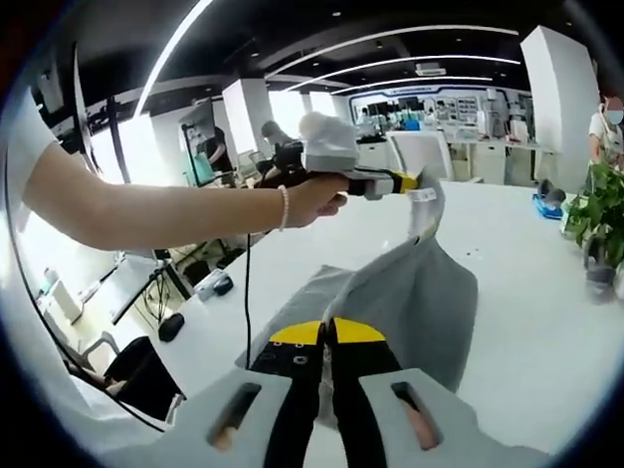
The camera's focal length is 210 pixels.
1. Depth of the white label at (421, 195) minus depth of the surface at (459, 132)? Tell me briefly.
Close to -6.4 feet.
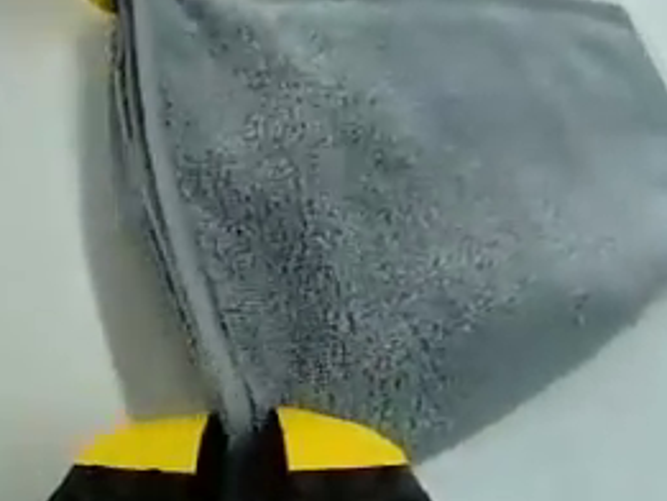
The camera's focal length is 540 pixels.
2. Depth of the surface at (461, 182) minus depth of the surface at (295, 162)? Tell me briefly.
Close to 0.1 feet.
